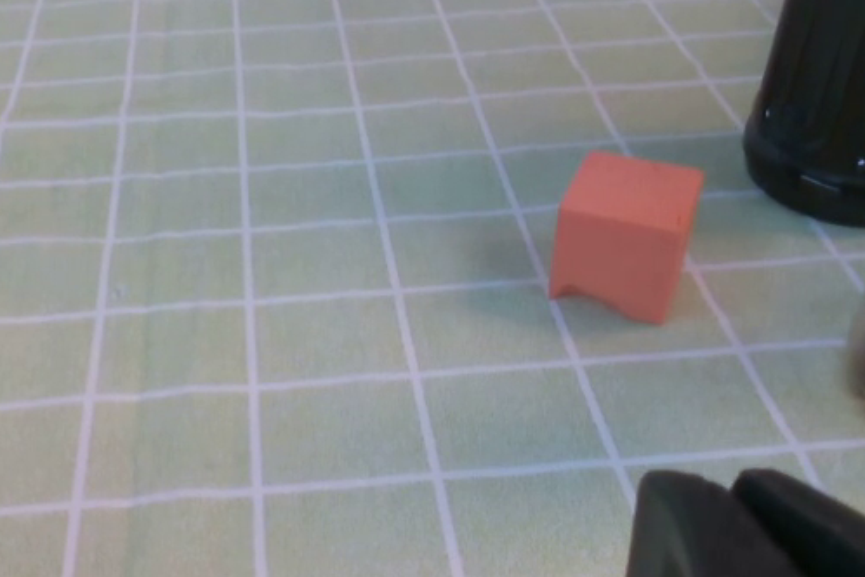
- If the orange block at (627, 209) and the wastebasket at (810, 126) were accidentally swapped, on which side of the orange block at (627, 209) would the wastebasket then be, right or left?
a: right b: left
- b: left
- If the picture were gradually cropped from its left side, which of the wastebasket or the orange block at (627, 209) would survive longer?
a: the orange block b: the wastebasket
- b: the wastebasket
